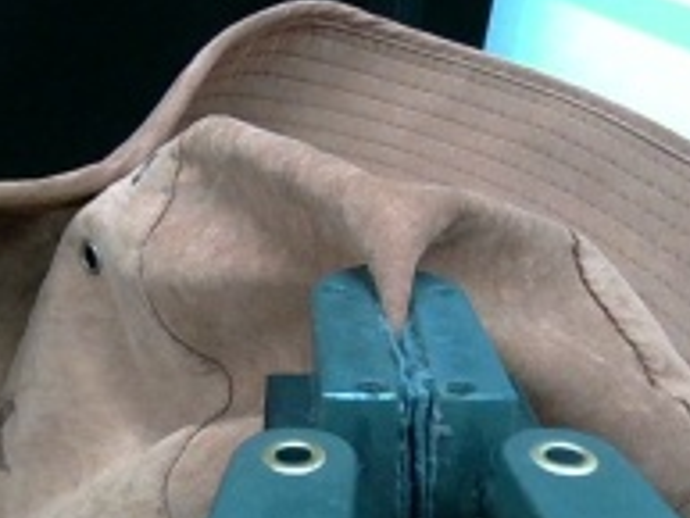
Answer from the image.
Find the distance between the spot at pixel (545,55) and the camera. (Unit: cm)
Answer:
157.2 centimetres
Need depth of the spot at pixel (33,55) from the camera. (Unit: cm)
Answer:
116.9 centimetres
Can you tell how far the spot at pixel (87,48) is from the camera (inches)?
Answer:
48.1 inches
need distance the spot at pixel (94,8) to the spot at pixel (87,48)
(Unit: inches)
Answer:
2.5 inches
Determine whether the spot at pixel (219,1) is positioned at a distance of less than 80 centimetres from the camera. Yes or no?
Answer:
no
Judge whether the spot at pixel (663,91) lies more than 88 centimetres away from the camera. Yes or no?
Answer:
yes
